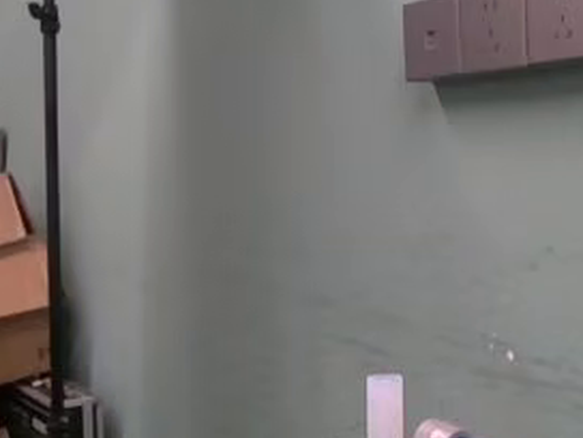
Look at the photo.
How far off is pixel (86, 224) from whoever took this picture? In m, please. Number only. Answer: 1.862
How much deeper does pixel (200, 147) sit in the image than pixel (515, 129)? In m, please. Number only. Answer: 0.562
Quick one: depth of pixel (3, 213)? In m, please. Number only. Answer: 1.851
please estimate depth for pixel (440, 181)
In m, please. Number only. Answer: 0.934
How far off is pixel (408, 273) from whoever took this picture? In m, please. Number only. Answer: 0.992
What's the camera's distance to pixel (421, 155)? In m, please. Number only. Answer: 0.958
